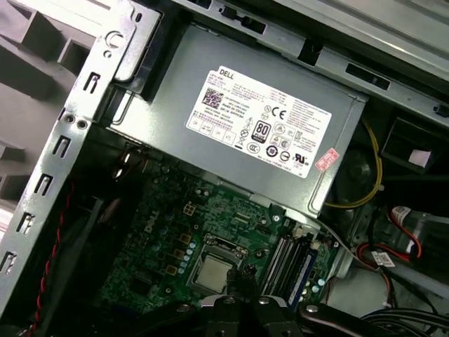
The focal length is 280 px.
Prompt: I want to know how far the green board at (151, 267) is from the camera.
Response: 11.8 inches.

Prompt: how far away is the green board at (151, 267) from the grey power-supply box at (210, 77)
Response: 8.7 inches.

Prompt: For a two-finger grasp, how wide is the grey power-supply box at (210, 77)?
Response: 3.1 inches.

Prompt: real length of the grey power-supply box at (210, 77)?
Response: 4.5 inches.

